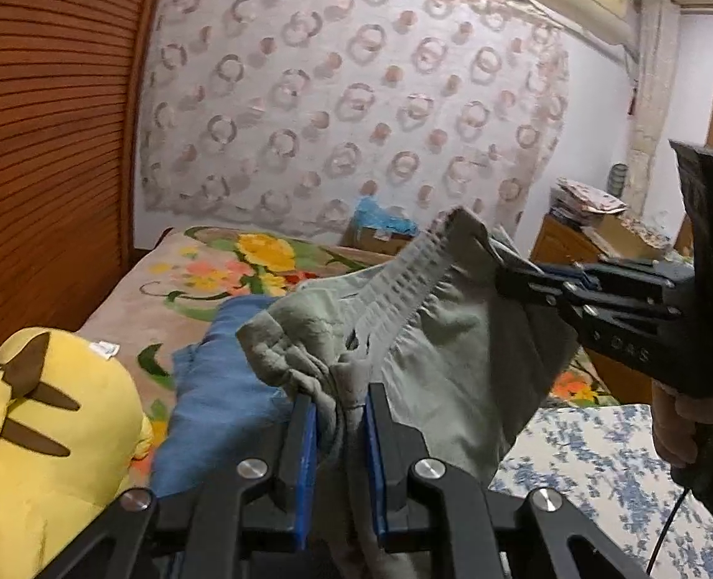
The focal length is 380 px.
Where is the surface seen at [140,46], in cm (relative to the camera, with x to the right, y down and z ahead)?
(-55.5, -64.2, 73.0)

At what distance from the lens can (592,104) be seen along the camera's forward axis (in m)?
1.822

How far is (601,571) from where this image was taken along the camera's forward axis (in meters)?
0.044

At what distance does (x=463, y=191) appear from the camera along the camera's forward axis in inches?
79.33

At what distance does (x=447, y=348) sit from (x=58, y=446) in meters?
0.412

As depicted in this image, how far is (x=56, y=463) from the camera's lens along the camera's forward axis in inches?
11.21

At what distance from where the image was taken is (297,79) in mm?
1665

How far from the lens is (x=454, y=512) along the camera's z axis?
0.061 metres

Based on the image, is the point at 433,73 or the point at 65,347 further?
the point at 433,73

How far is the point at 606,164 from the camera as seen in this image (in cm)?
201.0

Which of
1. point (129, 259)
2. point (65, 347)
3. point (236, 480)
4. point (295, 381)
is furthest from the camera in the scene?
point (129, 259)

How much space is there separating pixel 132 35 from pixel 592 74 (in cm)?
235.8

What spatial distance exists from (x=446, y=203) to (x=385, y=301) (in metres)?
1.963

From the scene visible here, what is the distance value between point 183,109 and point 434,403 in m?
1.983

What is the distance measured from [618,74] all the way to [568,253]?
128.4 centimetres

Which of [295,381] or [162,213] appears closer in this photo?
[295,381]

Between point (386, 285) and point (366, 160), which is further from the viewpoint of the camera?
point (366, 160)

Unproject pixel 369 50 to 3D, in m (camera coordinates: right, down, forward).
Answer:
(0.076, -1.190, 1.632)

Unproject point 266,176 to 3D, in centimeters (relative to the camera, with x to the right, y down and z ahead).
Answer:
(-46.1, -58.5, 188.2)

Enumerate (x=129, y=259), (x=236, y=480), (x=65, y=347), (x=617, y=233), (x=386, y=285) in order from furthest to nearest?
1. (x=617, y=233)
2. (x=129, y=259)
3. (x=65, y=347)
4. (x=386, y=285)
5. (x=236, y=480)

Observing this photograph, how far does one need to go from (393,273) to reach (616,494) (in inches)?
14.28

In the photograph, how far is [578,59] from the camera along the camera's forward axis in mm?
1681

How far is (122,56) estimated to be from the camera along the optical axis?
2.222 feet
